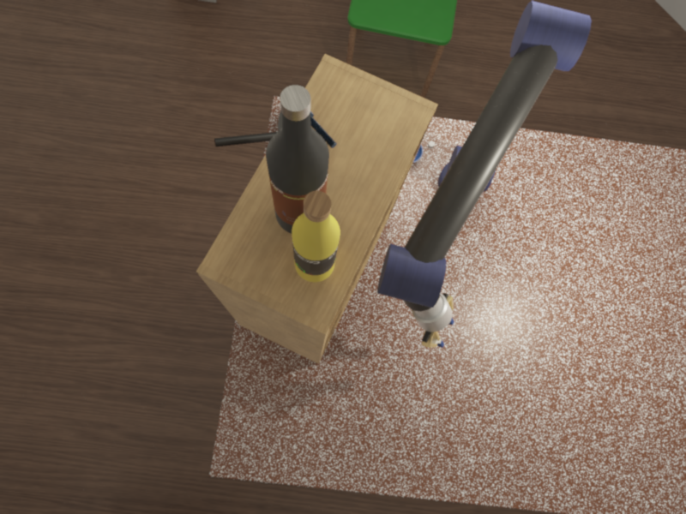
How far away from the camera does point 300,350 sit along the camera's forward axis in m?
1.119

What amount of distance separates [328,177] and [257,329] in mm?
457

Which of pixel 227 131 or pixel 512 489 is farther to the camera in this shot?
pixel 227 131

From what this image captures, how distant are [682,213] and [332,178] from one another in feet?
3.673

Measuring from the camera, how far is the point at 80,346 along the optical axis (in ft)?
6.835

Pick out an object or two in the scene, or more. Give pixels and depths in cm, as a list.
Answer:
- bolt (321, 132): 81.1 cm
- bottle (315, 238): 59.5 cm

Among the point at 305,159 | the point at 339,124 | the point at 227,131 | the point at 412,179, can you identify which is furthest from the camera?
the point at 227,131

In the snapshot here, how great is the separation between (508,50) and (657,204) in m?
1.570

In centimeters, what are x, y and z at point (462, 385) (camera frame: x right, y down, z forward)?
(28.8, 31.1, 121.8)

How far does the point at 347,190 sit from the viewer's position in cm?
80.0

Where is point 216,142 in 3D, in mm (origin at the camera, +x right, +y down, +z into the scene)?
(-320, -289, 1278)

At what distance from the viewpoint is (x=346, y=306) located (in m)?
1.241

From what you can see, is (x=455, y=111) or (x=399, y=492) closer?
(x=399, y=492)

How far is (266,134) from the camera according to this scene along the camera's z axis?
4.332ft

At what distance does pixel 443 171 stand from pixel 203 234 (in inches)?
50.49

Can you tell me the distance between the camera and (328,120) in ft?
2.736

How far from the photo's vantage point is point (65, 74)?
244.0 cm

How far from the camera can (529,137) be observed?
1.429 meters
